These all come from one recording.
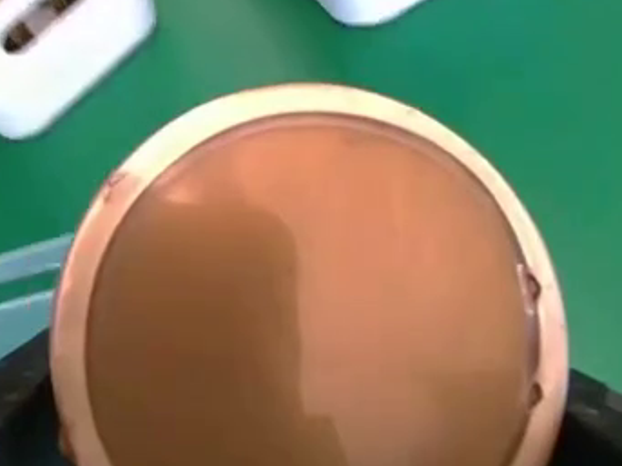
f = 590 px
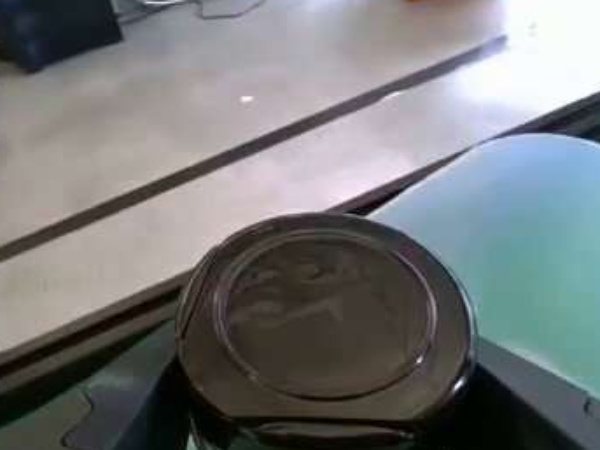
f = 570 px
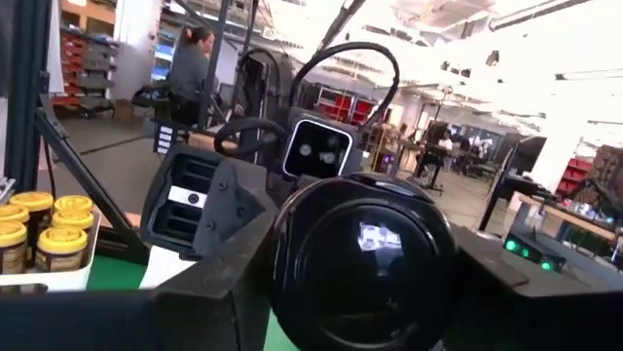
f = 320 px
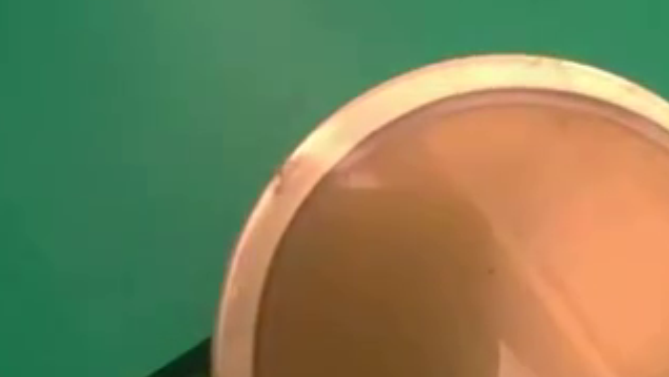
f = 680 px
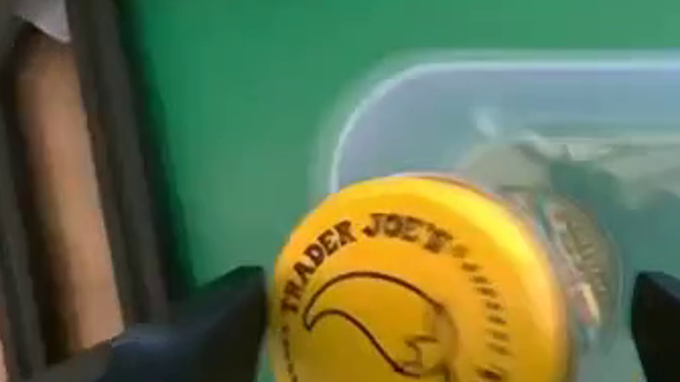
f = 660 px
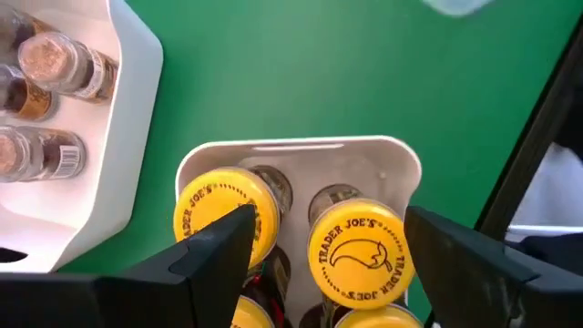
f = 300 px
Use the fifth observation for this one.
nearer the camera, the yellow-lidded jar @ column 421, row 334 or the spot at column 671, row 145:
The yellow-lidded jar @ column 421, row 334
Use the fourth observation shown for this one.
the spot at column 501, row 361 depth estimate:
7 cm
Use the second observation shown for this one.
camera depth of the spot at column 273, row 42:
218 cm
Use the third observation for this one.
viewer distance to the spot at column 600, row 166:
331 cm
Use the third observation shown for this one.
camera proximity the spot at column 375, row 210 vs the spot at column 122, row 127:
The spot at column 375, row 210
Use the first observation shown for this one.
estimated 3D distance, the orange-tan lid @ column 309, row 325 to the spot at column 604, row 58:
27 cm
